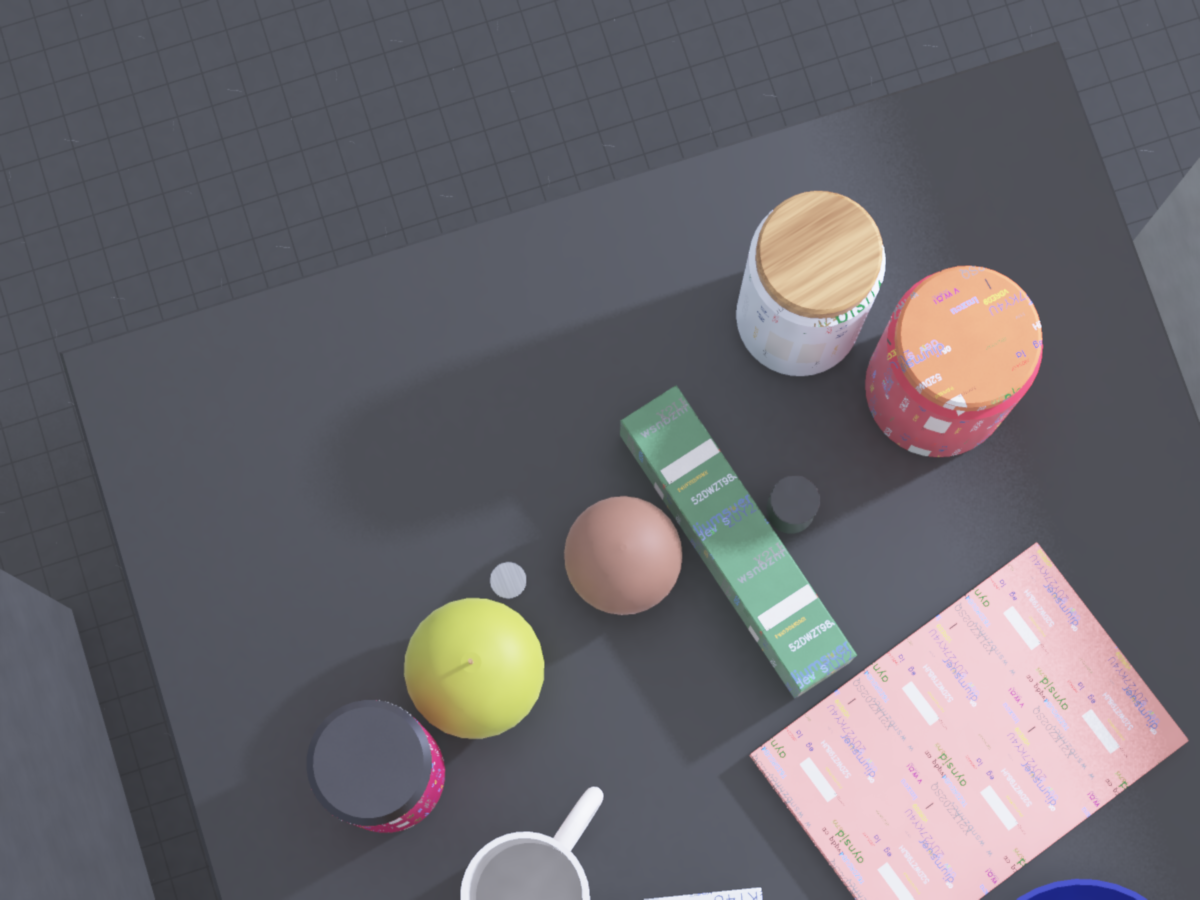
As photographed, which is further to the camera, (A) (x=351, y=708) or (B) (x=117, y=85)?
(B) (x=117, y=85)

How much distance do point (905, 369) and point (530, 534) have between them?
10.02 inches

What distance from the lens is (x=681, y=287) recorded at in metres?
1.519

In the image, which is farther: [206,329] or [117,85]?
[117,85]

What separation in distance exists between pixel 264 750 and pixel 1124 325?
558 millimetres

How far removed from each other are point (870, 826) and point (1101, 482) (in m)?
0.243

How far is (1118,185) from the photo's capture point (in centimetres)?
248.0

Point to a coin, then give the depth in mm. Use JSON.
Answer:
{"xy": [508, 580], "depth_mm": 1486}

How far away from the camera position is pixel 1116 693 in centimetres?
146.3

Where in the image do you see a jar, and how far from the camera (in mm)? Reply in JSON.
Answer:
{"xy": [809, 282], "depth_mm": 1361}

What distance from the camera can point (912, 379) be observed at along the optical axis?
136.8 cm

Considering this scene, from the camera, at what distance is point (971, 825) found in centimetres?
145.0

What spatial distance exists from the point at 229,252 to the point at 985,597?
1.182m

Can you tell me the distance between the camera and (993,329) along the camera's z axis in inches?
53.95

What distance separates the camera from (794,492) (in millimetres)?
1460

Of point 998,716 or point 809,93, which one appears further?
point 809,93

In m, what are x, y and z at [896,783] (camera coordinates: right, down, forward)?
(0.167, 0.188, 1.454)

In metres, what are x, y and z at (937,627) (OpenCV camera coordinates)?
(0.192, 0.101, 1.469)

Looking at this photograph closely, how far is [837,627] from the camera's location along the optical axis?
1.436 meters
